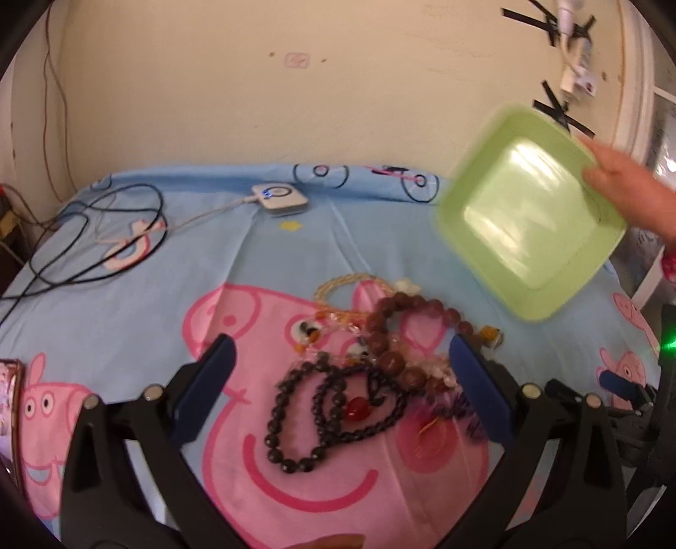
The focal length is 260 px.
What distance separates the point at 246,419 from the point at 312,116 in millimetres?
382

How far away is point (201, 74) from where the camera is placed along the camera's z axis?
0.845 feet

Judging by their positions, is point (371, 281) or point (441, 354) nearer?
point (441, 354)

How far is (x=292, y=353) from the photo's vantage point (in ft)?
0.588

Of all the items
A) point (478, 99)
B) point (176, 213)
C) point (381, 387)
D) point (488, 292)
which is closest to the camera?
point (381, 387)

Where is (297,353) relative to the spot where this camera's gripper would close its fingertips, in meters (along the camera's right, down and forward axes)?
(-0.031, 0.026, 0.049)

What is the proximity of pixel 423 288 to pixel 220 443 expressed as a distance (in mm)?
225

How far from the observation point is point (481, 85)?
331 mm

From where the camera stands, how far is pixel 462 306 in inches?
9.57

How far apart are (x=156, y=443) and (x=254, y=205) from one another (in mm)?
332

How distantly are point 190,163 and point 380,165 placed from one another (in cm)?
31.3

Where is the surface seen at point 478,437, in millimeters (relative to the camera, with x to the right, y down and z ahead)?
(97, 119, 137)

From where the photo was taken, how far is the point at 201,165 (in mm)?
347

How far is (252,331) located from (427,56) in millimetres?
450

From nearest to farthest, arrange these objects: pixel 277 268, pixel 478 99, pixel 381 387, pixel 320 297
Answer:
pixel 381 387, pixel 320 297, pixel 277 268, pixel 478 99

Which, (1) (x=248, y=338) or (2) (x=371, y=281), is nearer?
(1) (x=248, y=338)

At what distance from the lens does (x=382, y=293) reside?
242 mm

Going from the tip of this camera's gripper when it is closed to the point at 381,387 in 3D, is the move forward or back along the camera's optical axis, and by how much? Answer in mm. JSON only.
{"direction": "forward", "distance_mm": 34}

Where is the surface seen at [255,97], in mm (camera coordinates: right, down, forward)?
(-125, -249, 305)

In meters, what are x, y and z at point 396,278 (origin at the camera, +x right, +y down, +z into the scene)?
(0.057, 0.010, 0.262)

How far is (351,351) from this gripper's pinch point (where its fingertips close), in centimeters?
6.4

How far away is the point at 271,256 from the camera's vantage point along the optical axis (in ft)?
0.853

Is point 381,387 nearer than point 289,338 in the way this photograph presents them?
Yes

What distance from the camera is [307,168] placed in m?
0.372

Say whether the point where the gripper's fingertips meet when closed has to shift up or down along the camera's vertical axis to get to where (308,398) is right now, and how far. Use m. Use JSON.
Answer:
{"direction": "down", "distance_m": 0.050}

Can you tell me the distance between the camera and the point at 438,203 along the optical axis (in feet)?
1.127

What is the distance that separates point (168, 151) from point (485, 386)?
1.524 feet
